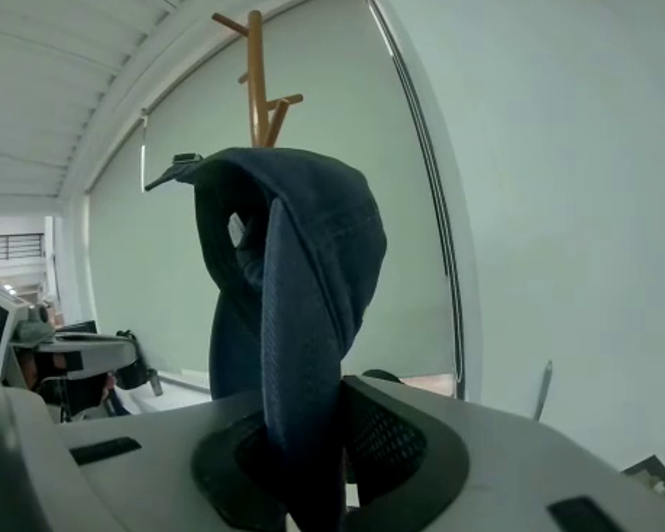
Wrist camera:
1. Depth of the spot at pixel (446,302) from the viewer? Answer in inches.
Roughly 27.6 in.
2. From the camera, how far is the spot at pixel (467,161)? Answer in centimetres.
Maybe 43.0 cm.
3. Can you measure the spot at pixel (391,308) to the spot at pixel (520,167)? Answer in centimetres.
Looks like 58.5 cm.
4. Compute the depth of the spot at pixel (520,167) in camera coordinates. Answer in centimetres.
38.5 cm or so.
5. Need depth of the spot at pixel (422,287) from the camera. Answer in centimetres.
72.2 cm.
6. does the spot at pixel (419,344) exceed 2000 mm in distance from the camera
Nope.
